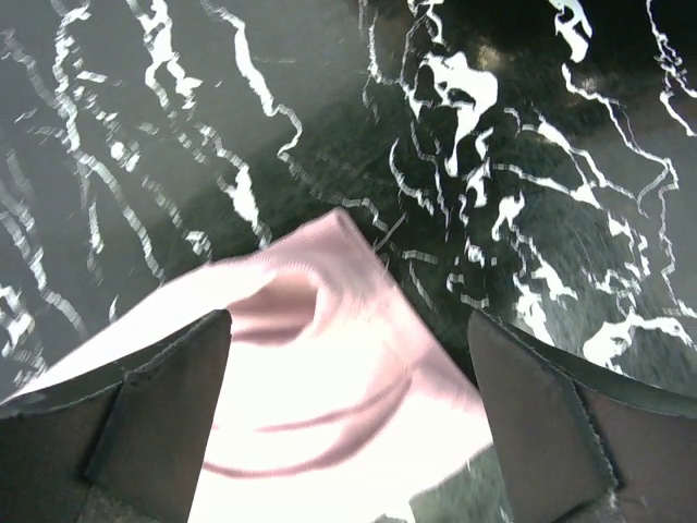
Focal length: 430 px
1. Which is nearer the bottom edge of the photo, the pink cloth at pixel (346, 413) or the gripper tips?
the pink cloth at pixel (346, 413)
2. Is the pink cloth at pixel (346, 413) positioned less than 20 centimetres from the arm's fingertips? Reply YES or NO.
YES
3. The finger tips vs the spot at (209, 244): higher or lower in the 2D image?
lower
